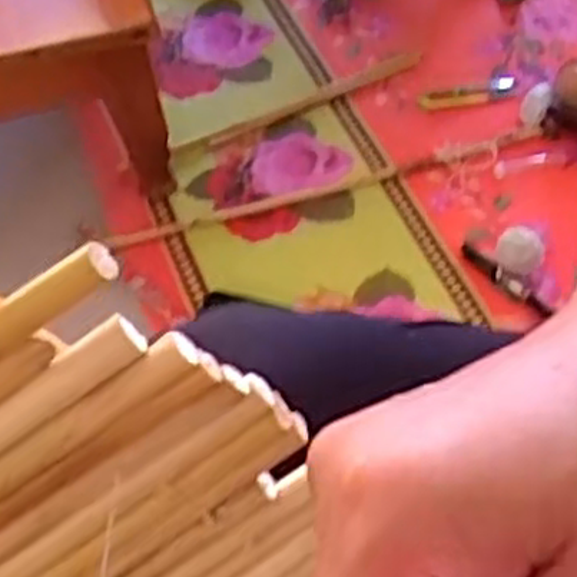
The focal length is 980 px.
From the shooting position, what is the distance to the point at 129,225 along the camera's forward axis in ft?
3.350

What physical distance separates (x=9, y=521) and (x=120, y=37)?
24.99 inches

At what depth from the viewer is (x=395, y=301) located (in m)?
0.933

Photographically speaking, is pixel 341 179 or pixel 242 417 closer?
pixel 242 417

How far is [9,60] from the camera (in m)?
0.834

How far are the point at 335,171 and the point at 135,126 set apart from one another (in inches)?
8.29

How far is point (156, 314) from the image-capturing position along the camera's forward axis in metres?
0.958

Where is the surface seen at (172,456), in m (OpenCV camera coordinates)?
(-0.029, 0.043, 0.271)

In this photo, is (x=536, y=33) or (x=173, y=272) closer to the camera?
(x=173, y=272)

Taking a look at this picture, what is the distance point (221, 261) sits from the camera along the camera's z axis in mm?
978

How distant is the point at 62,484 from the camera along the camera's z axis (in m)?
0.269

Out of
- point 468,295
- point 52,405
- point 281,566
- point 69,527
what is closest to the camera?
point 52,405

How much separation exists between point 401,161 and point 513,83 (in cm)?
17.5

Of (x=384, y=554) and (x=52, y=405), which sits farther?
(x=52, y=405)

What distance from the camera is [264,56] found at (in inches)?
45.61

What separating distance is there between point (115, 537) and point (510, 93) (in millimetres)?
900

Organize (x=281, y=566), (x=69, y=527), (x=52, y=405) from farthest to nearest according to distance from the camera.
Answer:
(x=281, y=566)
(x=69, y=527)
(x=52, y=405)

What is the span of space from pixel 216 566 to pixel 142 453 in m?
0.055

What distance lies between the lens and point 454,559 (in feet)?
0.570

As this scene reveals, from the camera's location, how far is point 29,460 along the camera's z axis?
0.855ft

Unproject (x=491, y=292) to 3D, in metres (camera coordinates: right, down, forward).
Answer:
(0.194, 0.004, 0.925)

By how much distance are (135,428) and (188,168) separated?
82.7cm

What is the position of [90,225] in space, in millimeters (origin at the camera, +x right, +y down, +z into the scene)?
(-190, -64, 1007)
